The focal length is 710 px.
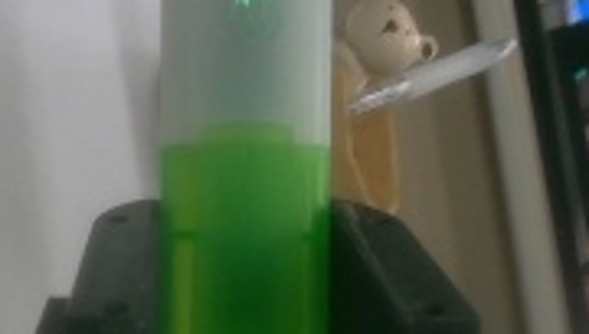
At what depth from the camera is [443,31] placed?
1613 mm

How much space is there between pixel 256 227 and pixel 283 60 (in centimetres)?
2.0

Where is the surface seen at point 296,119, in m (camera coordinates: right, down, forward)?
(0.000, -0.006, 0.086)

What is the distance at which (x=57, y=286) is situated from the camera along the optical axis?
0.208m

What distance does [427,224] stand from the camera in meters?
1.722

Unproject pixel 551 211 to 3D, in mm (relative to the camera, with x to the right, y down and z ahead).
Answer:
(432, 79, 1305)

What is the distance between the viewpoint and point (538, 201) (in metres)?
1.472

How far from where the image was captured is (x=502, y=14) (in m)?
1.507

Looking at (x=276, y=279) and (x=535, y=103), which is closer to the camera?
(x=276, y=279)

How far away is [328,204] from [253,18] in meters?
0.024

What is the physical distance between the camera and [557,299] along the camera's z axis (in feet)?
4.462

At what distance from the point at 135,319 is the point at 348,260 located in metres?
0.027

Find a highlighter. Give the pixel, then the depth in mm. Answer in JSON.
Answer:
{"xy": [247, 145], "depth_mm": 85}

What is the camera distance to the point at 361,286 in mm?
81

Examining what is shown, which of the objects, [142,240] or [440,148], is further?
[440,148]

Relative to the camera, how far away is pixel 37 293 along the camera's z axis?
0.654 ft

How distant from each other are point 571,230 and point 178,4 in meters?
1.257
